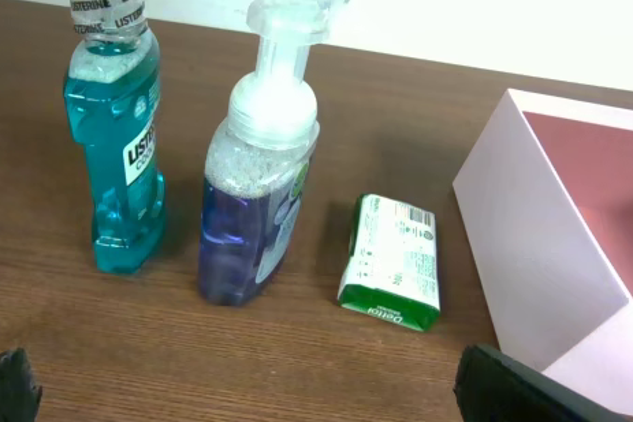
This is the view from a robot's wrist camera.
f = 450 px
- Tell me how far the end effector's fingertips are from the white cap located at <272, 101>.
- 13 centimeters
